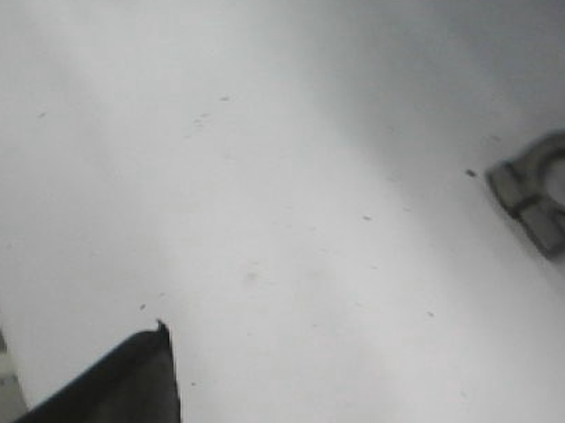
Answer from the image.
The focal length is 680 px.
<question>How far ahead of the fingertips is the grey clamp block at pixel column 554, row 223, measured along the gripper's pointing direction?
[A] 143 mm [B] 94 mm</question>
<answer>A</answer>
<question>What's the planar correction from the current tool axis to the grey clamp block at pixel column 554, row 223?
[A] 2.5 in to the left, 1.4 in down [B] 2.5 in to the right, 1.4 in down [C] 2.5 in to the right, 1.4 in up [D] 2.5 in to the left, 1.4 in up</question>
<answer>B</answer>
